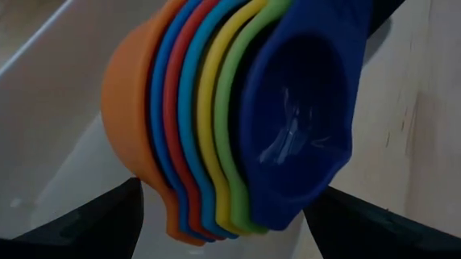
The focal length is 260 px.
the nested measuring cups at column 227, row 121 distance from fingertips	5 cm
